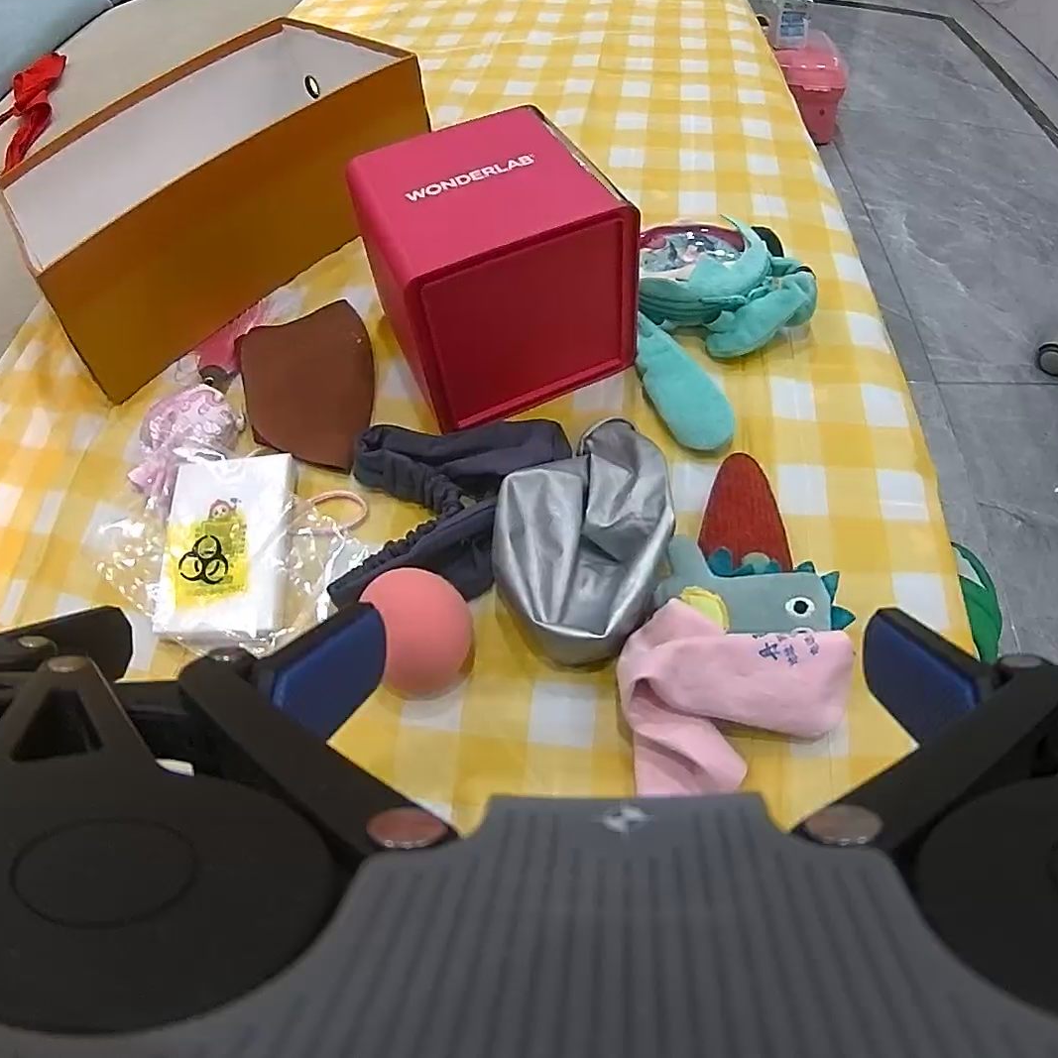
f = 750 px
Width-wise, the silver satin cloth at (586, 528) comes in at 8.3 cm.
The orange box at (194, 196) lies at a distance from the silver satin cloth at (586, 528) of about 29.9 cm.
